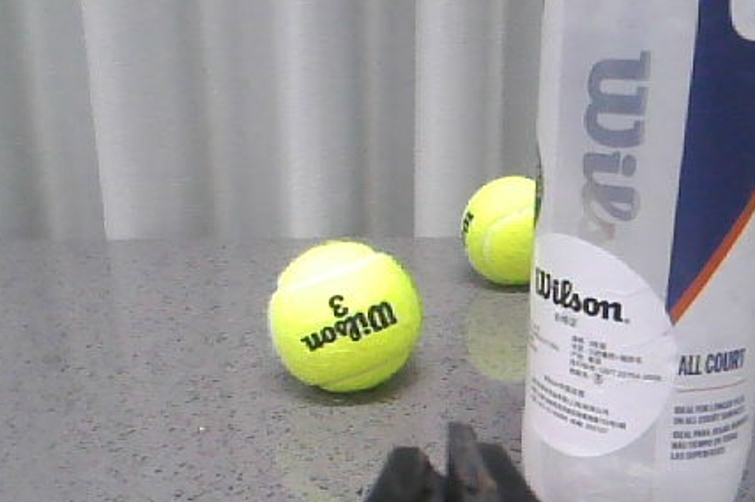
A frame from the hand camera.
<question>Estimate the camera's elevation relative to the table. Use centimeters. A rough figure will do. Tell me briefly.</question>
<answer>The camera is at 17cm.</answer>
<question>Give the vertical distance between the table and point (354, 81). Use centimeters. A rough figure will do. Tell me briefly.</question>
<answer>Its height is 11cm.</answer>
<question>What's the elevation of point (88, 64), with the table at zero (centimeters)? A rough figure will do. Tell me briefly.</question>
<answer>It's 13cm up.</answer>
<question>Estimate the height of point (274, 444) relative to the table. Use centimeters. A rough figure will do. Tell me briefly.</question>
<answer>It's 0cm up.</answer>
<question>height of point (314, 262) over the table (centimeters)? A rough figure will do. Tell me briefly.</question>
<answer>Its height is 6cm.</answer>
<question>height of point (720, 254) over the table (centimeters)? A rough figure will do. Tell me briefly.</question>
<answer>Its height is 10cm.</answer>
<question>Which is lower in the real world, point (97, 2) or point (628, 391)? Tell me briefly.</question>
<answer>Point (628, 391) is lower.</answer>
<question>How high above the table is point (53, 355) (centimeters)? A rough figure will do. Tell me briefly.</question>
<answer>Its height is 0cm.</answer>
